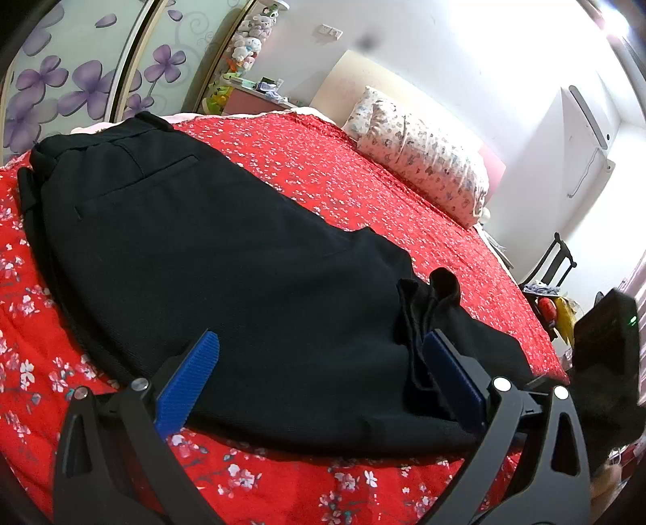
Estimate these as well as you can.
closer: point (324, 200) or point (351, 100):
Point (324, 200).
depth of point (285, 93):
4.8 feet.
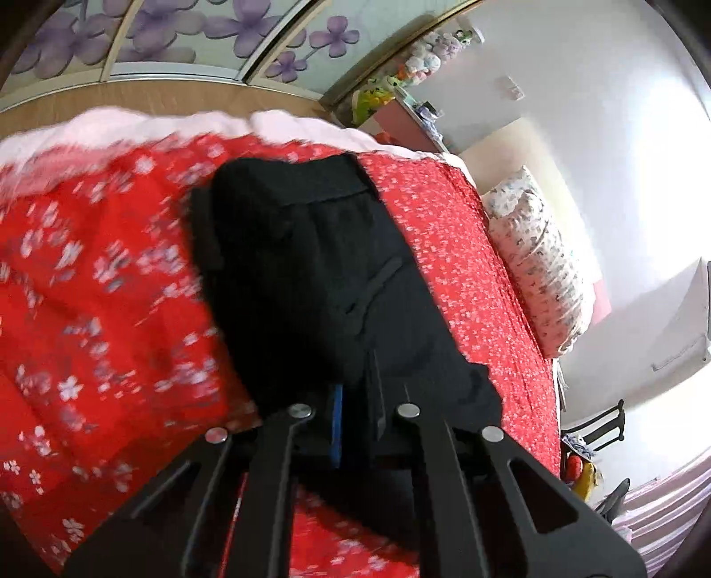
closer: point (433, 70) or point (451, 255):
Point (451, 255).
depth of point (230, 87):
3.2 feet.
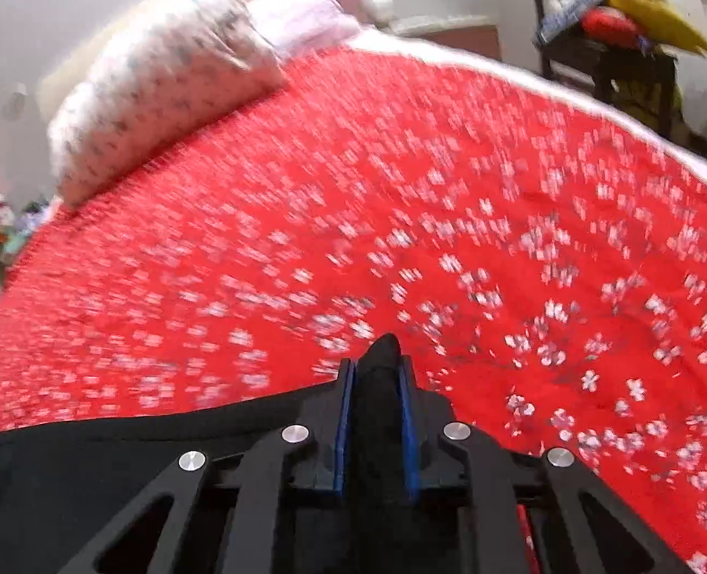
closer: point (625, 302) or point (418, 424):
Point (418, 424).
depth of point (653, 198):
0.5 feet.
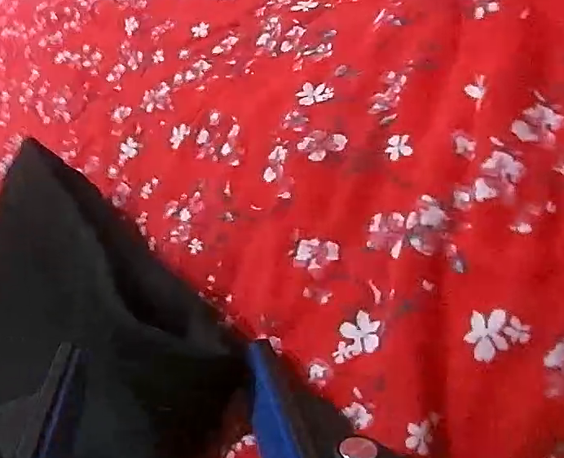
closer: point (21, 85) or point (145, 305):
Point (145, 305).
depth of point (194, 405):
0.4 feet.
